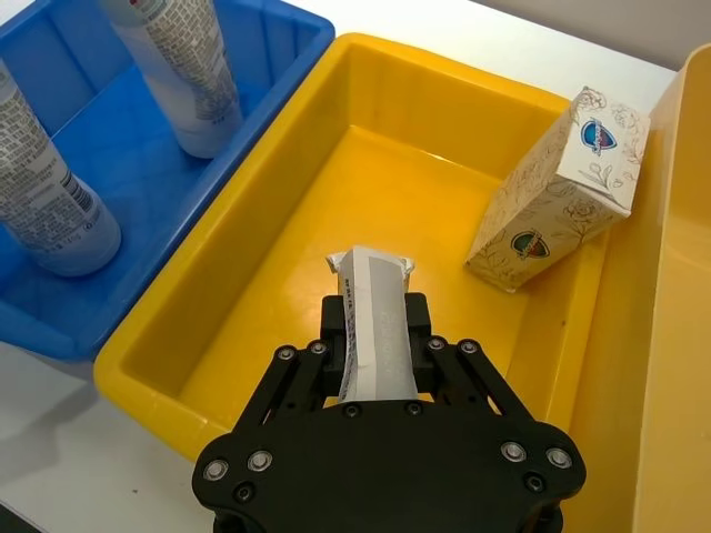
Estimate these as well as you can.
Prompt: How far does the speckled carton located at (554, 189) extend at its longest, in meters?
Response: Around 0.111 m

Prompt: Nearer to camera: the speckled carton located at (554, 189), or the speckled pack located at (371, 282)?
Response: The speckled pack

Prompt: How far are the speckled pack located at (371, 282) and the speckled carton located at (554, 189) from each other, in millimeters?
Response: Around 93 mm

